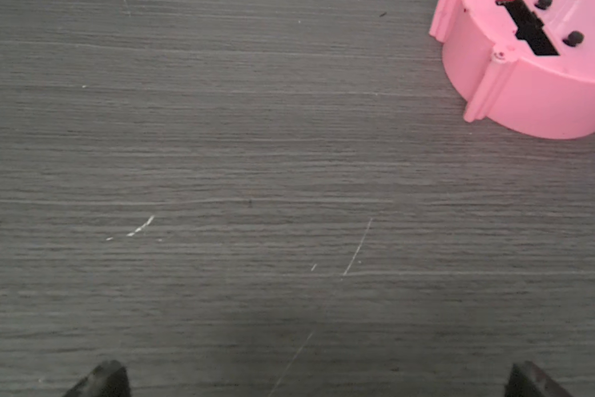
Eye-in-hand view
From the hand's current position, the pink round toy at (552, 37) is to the right.
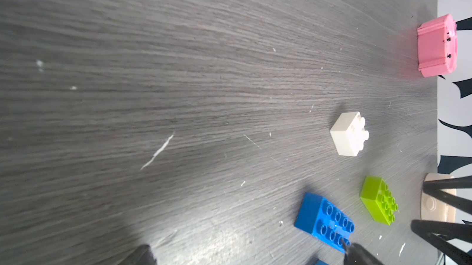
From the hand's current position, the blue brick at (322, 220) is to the right.
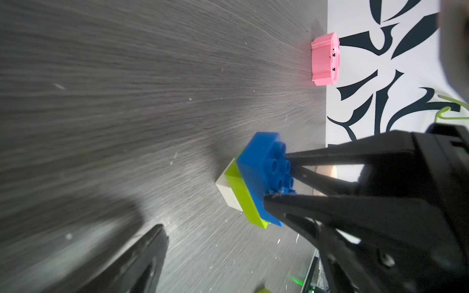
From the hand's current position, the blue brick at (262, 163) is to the right.
